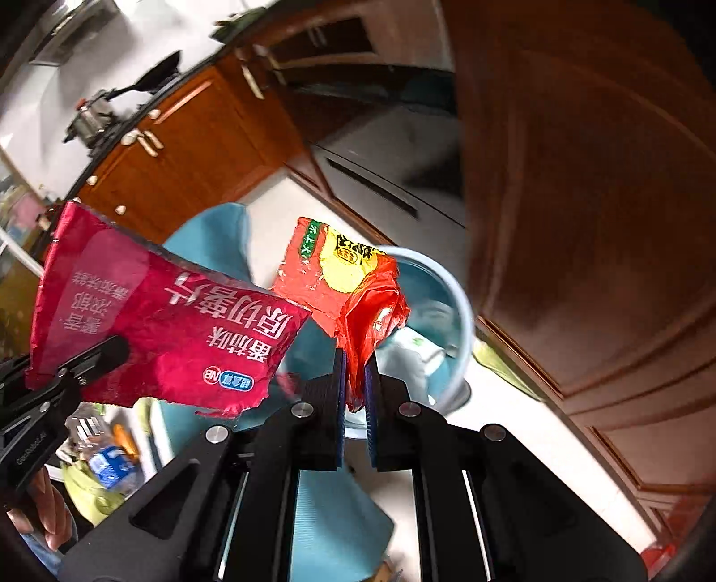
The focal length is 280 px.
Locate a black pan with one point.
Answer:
(157, 76)

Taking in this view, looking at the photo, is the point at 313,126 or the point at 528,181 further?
the point at 313,126

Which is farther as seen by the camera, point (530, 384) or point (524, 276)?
point (530, 384)

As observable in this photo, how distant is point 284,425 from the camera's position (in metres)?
0.067

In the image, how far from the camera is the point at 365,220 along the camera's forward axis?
2.638 ft

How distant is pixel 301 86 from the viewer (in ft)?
1.446

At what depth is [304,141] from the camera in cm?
70.1

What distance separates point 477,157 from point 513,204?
62 mm

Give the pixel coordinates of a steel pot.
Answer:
(91, 119)

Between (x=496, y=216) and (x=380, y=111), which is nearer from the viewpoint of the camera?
(x=496, y=216)

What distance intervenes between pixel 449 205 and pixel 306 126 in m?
0.449

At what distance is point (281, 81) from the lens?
48.6cm

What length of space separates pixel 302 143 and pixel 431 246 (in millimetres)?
507

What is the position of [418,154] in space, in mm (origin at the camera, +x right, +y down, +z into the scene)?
(87, -184, 338)

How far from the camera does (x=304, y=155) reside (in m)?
0.801

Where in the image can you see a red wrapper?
(358, 287)

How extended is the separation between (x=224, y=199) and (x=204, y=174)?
0.169 meters

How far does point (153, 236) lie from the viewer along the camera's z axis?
1.021m

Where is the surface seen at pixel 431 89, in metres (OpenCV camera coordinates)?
(0.079, -0.206, 0.221)

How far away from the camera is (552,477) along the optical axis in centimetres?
4.3
